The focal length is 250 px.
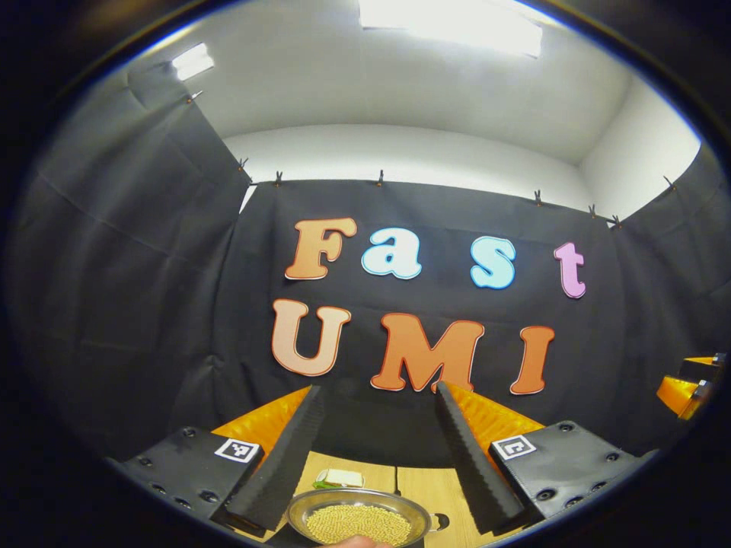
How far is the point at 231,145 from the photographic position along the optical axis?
217.9 centimetres

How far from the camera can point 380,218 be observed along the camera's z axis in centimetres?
87.5

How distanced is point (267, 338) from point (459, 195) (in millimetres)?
953

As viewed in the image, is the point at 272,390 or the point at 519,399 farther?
the point at 272,390

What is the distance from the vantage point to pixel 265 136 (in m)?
2.14

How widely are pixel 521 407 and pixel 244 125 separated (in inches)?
139.40

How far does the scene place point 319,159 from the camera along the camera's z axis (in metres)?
1.83

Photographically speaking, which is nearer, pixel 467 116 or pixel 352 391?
pixel 352 391

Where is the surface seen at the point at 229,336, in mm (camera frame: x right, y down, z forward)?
(-510, 264, 768)

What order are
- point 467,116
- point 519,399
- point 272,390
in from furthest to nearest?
point 467,116, point 272,390, point 519,399

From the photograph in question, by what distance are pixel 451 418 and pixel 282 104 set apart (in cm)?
285.4

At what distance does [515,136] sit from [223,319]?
2807 mm

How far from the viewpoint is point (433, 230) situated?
81.1 cm

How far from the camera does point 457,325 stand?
66.5 centimetres

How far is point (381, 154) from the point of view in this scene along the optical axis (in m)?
1.75

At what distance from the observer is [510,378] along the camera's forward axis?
1.891 ft

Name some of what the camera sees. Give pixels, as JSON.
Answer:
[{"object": "pot", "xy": [359, 520]}, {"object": "wooden desk", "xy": [419, 484]}, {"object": "loop handle", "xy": [442, 523]}]

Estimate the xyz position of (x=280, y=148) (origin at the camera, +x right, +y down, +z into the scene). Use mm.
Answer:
(-866, -1442, 2009)
